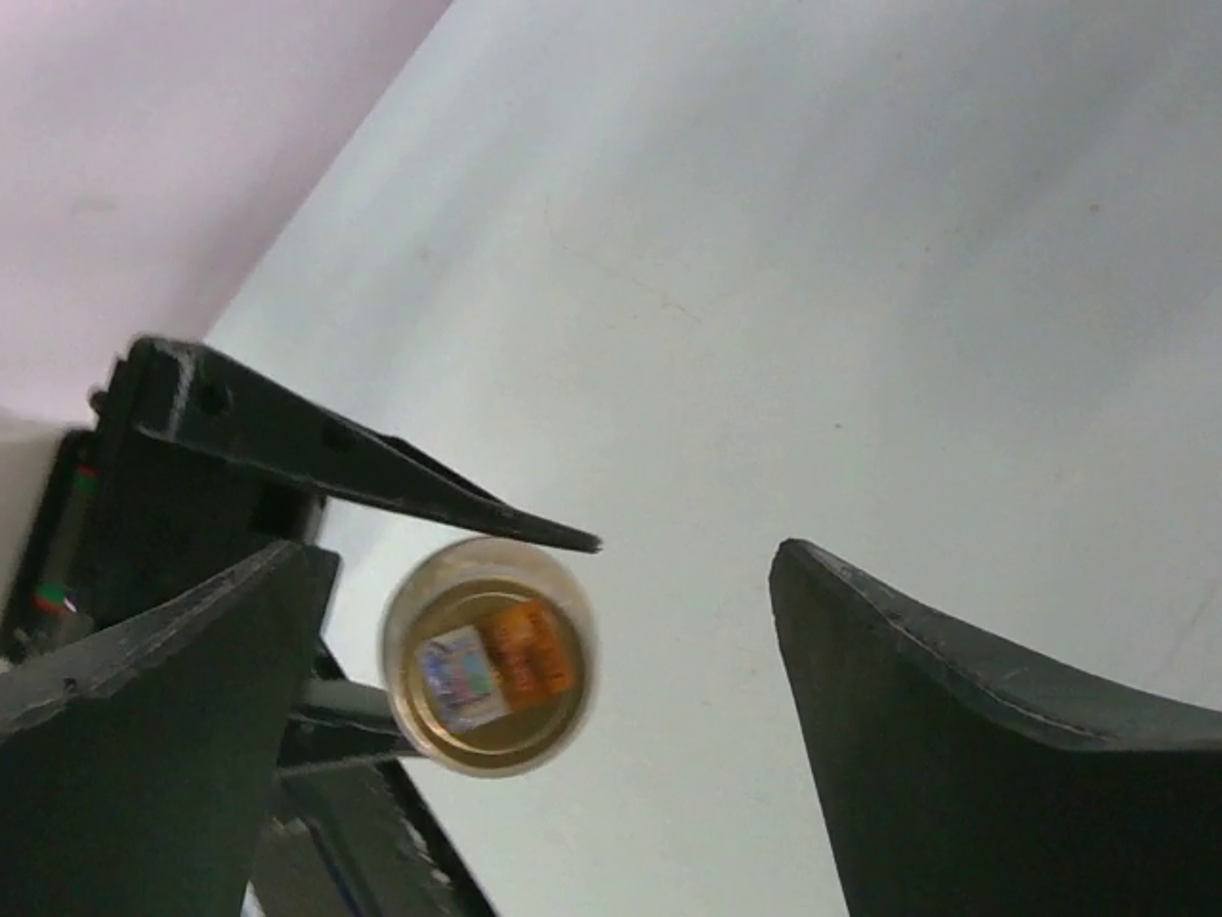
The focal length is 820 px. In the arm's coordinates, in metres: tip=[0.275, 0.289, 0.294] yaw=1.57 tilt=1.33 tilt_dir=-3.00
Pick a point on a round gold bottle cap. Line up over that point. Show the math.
Round gold bottle cap: at (487, 619)
Going straight down, the gripper lands at: (855, 710)
Error right in the image ≈ -0.016 m
Error up in the image ≈ -0.008 m (as if seen from straight overhead; perspective puts the point's pixel above the landing spot)
Image right, in the arm's axes = (cos(yaw), sin(yaw)) = (cos(1.57), sin(1.57)) = (0.001, 1.000)
Image up, in the arm's axes = (-sin(yaw), cos(yaw)) = (-1.000, 0.001)
Move = error right × image right + error up × image up = -0.016 × (0.001, 1.000) + (-0.008) × (-1.000, 0.001) = (0.008, -0.016) m
New position = tip + move = (0.275, 0.289) + (0.008, -0.016) = (0.283, 0.273) m
Distance to move = √(0.008² + (-0.016)²) = 0.018 m
Lined up to begin with (within 0.02 m)? 0.018 < 0.02, so yes
